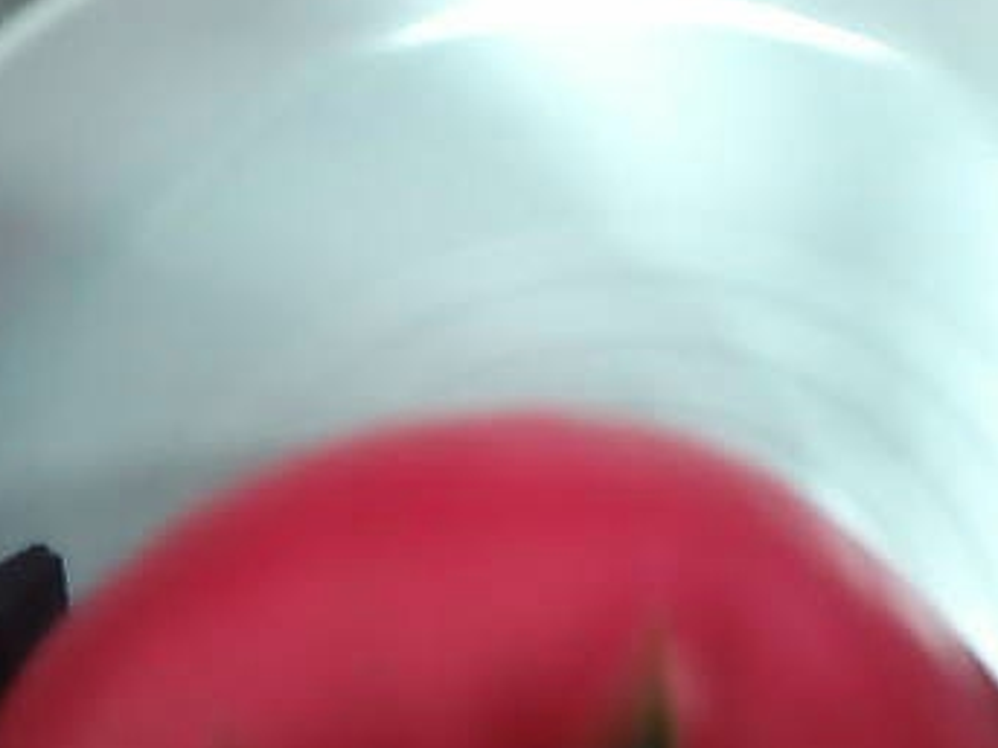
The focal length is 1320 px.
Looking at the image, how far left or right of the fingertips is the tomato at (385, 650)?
Maybe 1.3cm to the left.
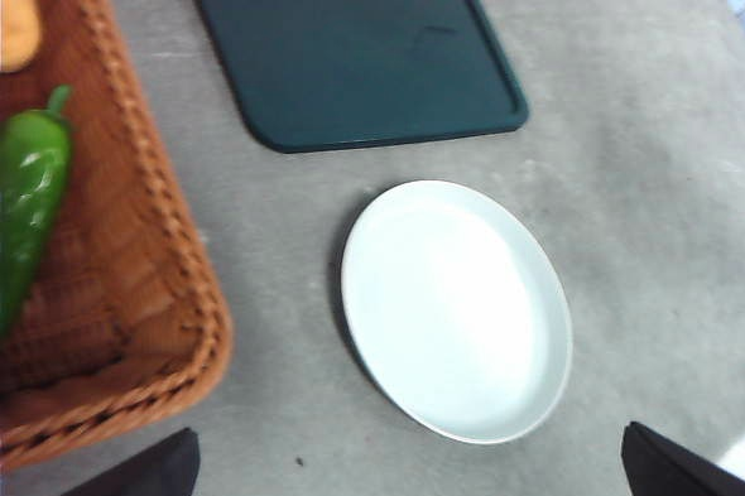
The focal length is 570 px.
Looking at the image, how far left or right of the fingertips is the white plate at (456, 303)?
Maybe 3.0cm to the right.
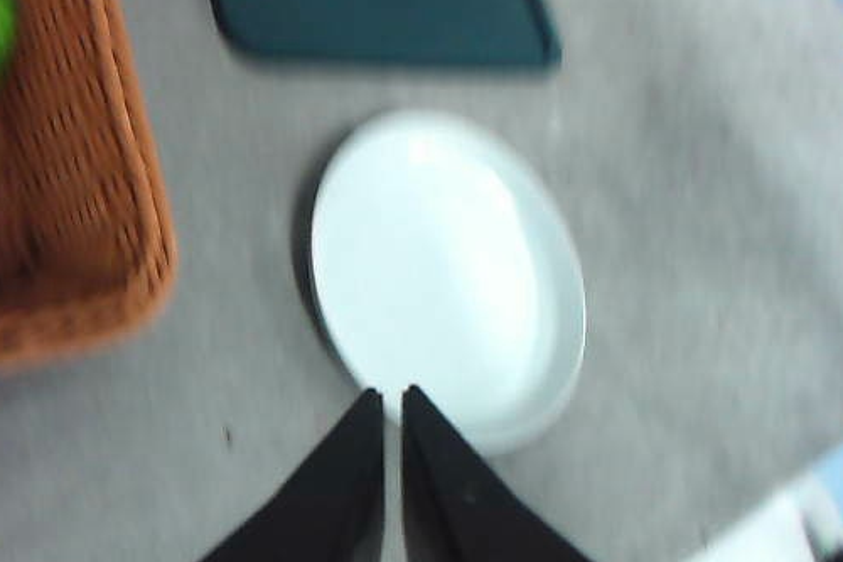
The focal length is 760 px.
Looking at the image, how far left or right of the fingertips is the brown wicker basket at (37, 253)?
Maybe 14.1cm to the left.
